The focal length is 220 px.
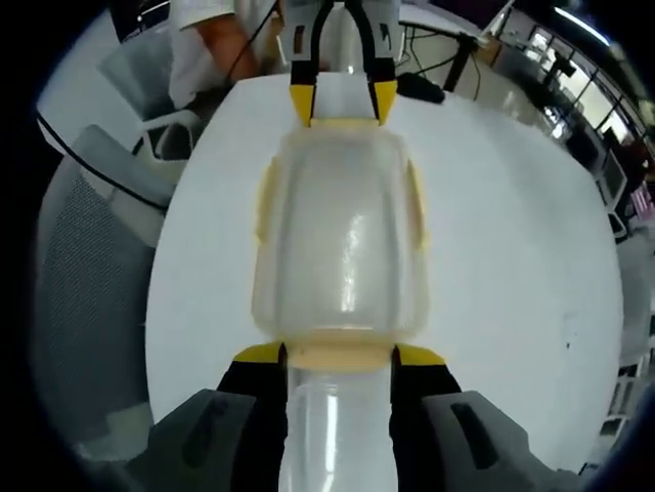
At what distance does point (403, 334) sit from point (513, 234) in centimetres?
19.9

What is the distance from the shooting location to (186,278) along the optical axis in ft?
0.607

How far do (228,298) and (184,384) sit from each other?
0.113 meters

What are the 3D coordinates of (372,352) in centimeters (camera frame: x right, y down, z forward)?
(2.0, 5.6, 10.9)

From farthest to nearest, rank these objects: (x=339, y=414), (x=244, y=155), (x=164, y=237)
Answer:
(x=244, y=155), (x=164, y=237), (x=339, y=414)

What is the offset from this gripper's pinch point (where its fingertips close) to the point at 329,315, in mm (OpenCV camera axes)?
(-17, -6, 30)

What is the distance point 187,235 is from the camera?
0.657 ft

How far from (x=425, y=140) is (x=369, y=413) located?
32.5 cm

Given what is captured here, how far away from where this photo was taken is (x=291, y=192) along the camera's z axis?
199 millimetres

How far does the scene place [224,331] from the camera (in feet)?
0.561

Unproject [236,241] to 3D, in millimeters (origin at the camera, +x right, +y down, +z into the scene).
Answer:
(-99, -8, 199)

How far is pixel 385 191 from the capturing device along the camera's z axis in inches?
7.84

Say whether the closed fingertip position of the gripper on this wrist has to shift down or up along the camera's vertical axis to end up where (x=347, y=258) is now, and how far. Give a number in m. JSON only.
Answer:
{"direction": "up", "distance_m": 0.048}

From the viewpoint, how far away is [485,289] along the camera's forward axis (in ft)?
0.621

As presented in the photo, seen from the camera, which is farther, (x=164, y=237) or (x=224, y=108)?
(x=224, y=108)

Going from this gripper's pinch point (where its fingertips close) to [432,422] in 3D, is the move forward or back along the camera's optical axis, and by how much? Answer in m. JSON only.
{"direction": "back", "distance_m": 0.086}

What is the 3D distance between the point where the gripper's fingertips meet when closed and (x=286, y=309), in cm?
6.1

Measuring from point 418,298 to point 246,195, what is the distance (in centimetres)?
20.4

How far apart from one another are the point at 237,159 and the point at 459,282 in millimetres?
288

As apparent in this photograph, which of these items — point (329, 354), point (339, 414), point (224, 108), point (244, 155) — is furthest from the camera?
point (224, 108)

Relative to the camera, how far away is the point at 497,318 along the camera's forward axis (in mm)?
179

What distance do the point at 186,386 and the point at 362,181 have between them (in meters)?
0.277

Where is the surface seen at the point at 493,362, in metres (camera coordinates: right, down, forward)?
(0.169, 0.121, 0.163)

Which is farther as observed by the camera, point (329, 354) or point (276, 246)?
point (276, 246)

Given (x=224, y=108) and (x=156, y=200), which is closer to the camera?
(x=156, y=200)

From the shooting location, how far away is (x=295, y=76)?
13.6cm

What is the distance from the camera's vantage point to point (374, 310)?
0.587 ft
